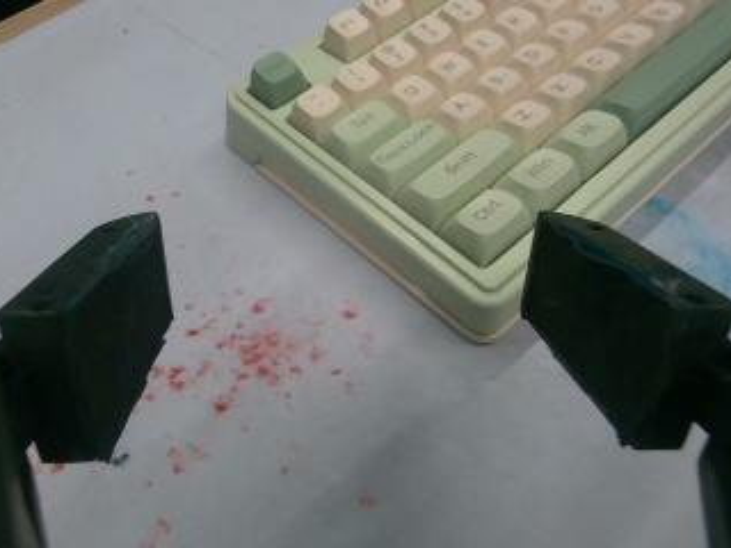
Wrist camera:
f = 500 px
If the camera turned toward the green space bar and badly overshot, from which edge of the view would the green space bar leave, left or right? left
To shrink the gap between the Ctrl key at column 487, row 224 and the green space bar, which way in the picture should the Ctrl key at column 487, row 224 be slid, right or left? right
